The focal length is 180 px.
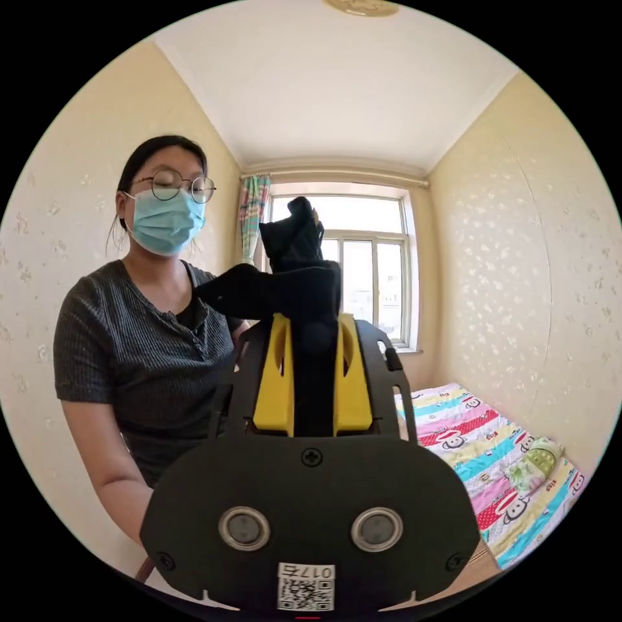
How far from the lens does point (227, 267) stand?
67.78 inches

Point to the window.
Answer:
[363,259]

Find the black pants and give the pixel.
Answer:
(295, 275)

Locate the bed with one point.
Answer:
(483, 459)

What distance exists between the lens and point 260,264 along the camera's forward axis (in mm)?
1896

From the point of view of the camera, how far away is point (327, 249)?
6.955 feet
